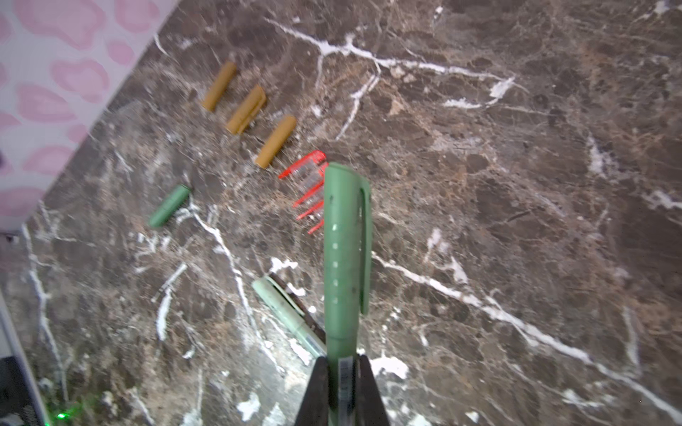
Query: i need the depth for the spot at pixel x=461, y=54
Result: about 21.6cm
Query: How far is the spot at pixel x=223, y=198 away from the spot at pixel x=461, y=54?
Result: about 27.0cm
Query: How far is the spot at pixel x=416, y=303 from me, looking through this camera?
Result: about 19.2cm
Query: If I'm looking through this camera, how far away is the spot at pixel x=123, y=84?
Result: about 34.5cm
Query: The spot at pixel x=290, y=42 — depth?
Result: about 27.3cm
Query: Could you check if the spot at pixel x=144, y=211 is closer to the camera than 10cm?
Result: no
